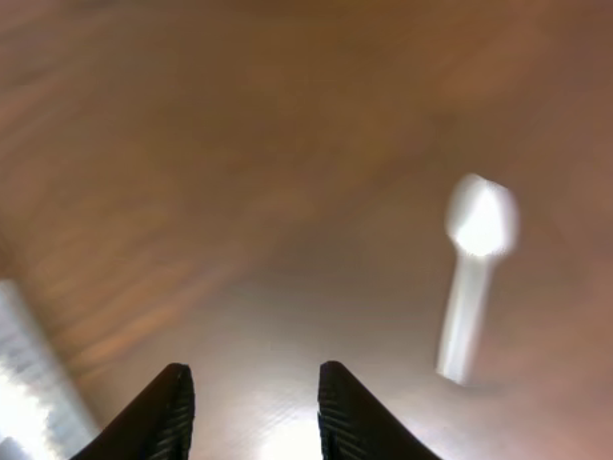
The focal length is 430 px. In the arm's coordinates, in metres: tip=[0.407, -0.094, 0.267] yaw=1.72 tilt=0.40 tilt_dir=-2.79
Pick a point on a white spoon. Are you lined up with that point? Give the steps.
White spoon: at (481, 215)
Where the gripper would land: (277, 268)
Error right in the picture ~ 0.168 m
Error up in the picture ~ 0.046 m
Picture right, in the arm's axes = (cos(yaw), sin(yaw)) = (cos(1.72), sin(1.72)) = (-0.149, 0.989)
Picture up, in the arm's axes = (-sin(yaw), cos(yaw)) = (-0.989, -0.149)
Move = error right * picture right + error up * picture up = 0.168 * (-0.149, 0.989) + 0.046 * (-0.989, -0.149) = (-0.071, 0.159) m
Target = tip + move = (0.407, -0.094) + (-0.071, 0.159) = (0.336, 0.065) m
Length of the move = sqrt((-0.071)**2 + 0.159**2) = 0.174 m
Lined up (within 0.02 m)? 0.174 >= 0.02, so no
